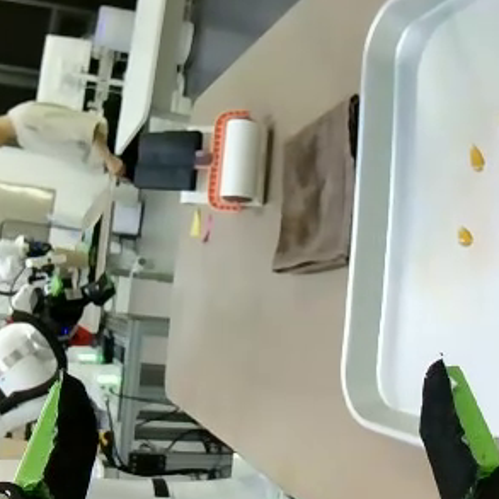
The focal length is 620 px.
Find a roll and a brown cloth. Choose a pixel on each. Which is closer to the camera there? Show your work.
Roll: at (240, 152), depth ≈ 79.9 cm
Brown cloth: at (317, 191), depth ≈ 63.9 cm
Depths: 63.9 < 79.9
Answer: brown cloth
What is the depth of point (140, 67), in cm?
212.3
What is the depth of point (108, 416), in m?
2.360
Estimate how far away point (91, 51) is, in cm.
541.6
